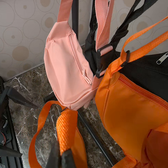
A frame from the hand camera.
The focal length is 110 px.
What's the depth of the surface at (x=101, y=153) in this frame (mm)? Answer: Its depth is about 483 mm.
Estimate how far the surface at (x=54, y=57) lies from the surface at (x=31, y=7) in the physical scene. In mm, please. Answer: About 362 mm.
What's the camera's distance to the surface at (x=5, y=144) (mm)? Answer: Its depth is about 449 mm.
How far back from the lens is the surface at (x=89, y=106) (mm)? Answer: Approximately 595 mm.
